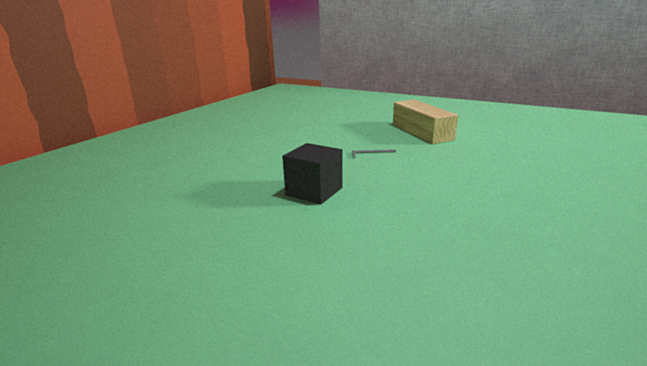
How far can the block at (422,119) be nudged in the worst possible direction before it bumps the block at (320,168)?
8.0 in.
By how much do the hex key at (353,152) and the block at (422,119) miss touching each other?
2.6 in.
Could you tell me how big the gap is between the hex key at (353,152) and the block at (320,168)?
3.6 in.
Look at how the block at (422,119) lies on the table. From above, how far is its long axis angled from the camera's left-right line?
68°.
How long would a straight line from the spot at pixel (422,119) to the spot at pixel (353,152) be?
5.2 in.
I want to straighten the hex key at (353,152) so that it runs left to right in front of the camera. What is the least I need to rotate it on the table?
0°.
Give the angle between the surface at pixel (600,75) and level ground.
90°.
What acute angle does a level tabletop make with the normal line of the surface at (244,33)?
0°.
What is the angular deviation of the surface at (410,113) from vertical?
1°.
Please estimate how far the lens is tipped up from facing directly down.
65°.
